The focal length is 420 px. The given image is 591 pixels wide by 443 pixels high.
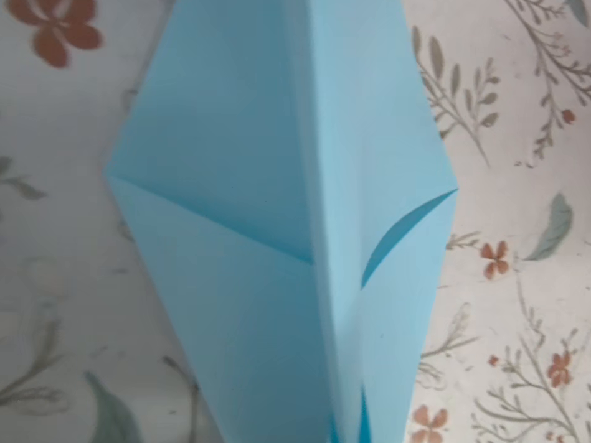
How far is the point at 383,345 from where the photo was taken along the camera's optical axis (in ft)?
0.372

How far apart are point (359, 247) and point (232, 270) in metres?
0.033

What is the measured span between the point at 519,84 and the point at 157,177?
0.375 ft

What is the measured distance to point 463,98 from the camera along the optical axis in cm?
12.6

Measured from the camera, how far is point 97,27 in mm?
101

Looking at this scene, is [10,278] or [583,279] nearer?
[10,278]

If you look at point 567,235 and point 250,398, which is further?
point 567,235

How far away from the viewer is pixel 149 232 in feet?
0.332

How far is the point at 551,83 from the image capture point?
0.137 meters

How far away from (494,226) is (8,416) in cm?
13.3

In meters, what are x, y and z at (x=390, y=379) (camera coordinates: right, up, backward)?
(0.027, -0.043, -0.115)

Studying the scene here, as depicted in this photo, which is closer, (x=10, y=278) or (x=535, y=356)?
(x=10, y=278)

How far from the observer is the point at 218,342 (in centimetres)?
10.3

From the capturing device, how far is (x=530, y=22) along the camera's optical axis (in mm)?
134

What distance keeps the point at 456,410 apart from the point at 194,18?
0.126 m

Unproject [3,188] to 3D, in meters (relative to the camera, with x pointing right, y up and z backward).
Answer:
(-0.058, 0.006, -0.096)

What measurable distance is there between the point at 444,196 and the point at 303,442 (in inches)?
3.00

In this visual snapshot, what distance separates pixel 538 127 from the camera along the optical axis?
13.5 cm

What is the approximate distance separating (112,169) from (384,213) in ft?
0.217

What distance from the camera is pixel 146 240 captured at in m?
0.101

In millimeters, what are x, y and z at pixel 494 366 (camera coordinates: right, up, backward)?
(66, -46, -128)
